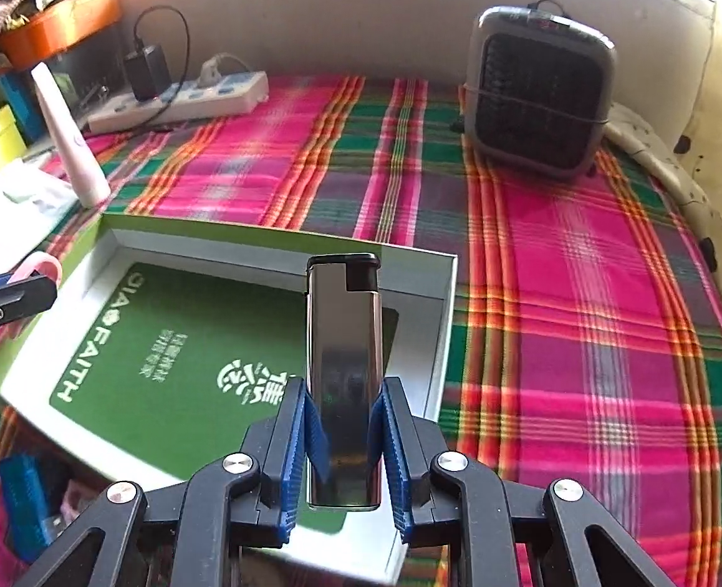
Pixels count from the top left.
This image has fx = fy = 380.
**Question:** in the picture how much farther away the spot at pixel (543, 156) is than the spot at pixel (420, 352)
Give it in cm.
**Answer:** about 8 centimetres

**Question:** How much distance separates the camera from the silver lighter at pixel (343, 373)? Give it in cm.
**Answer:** about 11 centimetres

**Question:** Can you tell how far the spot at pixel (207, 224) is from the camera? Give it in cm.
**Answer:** about 21 centimetres

